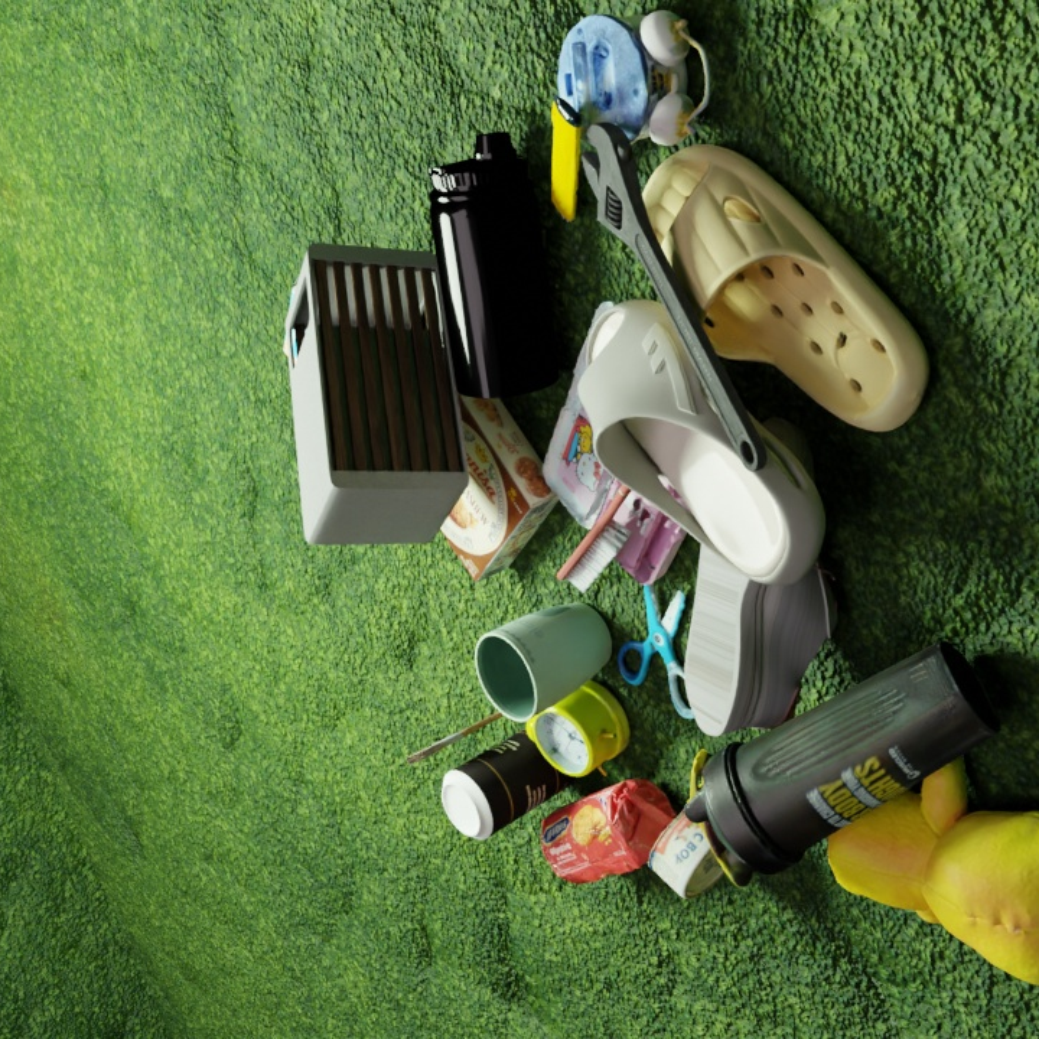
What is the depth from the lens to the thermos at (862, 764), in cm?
91.9
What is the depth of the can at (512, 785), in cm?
126.7
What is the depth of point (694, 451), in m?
0.88
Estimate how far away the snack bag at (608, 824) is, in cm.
123.6
